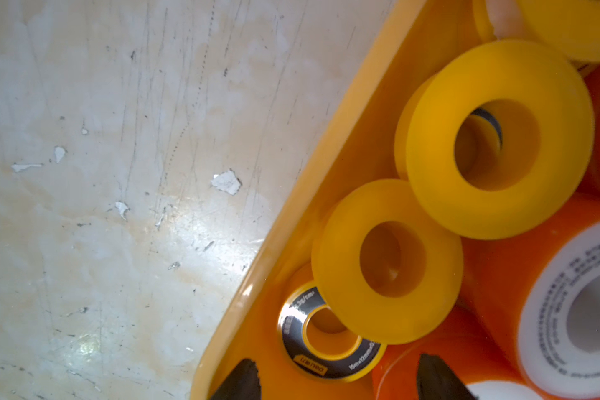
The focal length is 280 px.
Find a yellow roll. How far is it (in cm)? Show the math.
Pixel: (491, 193)
Endpoints: (444, 68), (555, 211)
Span in the image = √((555 - 444)² + (211 - 68)²) = 181 px
Actual span ≈ 5.9 cm
Depth = focal length × actual span / span in the image = 280 × 5.9 / 181 = 9.1 cm
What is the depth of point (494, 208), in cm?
9.8
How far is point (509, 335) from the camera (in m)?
0.100
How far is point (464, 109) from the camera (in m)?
0.091
